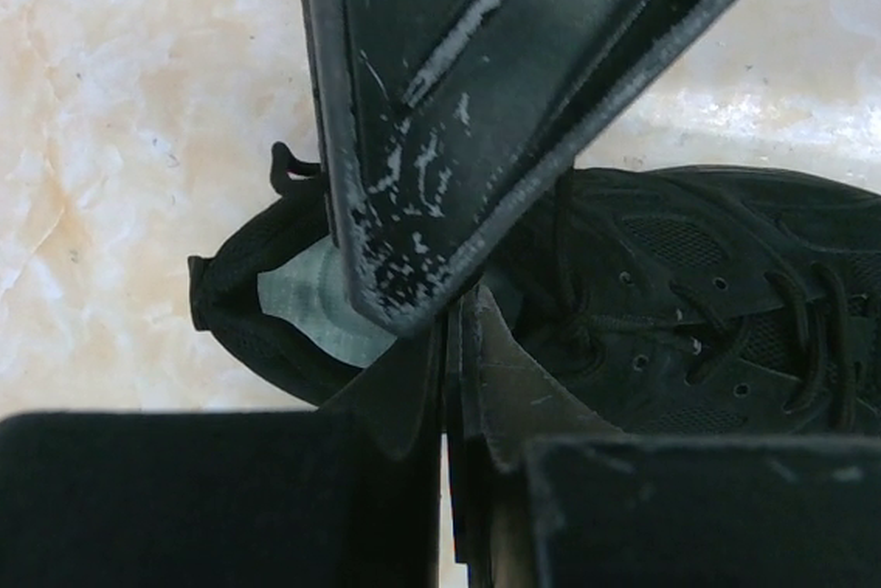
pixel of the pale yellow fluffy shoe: can't see any pale yellow fluffy shoe
